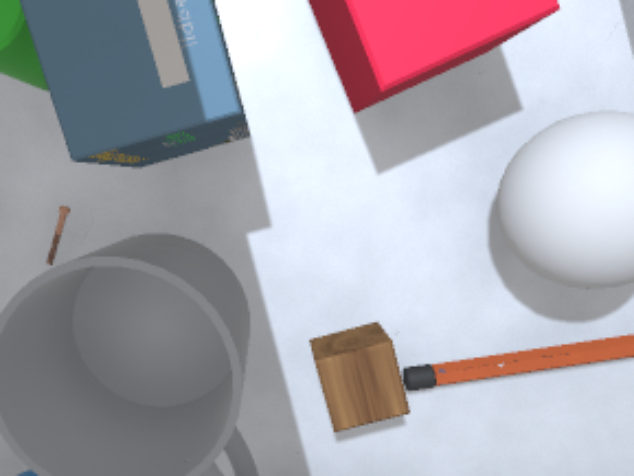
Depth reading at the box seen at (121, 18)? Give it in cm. Roughly 14.8 centimetres.
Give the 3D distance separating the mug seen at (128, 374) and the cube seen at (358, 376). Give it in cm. roughly 10.7 centimetres
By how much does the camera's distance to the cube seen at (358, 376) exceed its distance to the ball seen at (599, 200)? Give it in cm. The cube seen at (358, 376) is 3.1 centimetres farther back.
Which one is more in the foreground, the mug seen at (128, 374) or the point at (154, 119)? That would be the point at (154, 119).
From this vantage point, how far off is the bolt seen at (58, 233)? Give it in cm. Close to 22.9 centimetres.
